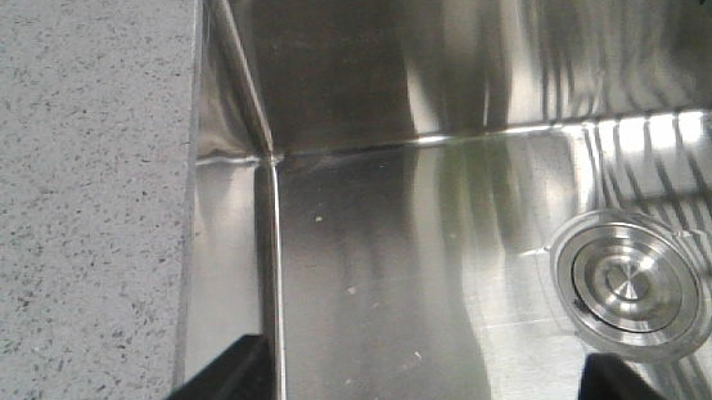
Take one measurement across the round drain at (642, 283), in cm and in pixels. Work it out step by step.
Actual size ≈ 11.4 cm
Endpoints: (559, 289), (698, 280)
Apparent size = sqrt((698 - 559)^2 + (289 - 280)^2) = 139 px
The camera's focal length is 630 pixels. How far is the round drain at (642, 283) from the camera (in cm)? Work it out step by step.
Depth = focal length * actual size / apparent size = 630 * 11.4 / 139 = 51.7 cm
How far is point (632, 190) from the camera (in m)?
0.55
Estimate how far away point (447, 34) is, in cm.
47.8
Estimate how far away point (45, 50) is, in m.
0.34
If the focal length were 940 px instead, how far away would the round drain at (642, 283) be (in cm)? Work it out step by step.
Depth = focal length * actual size / apparent size = 940 * 11.4 / 139 = 77.1 cm
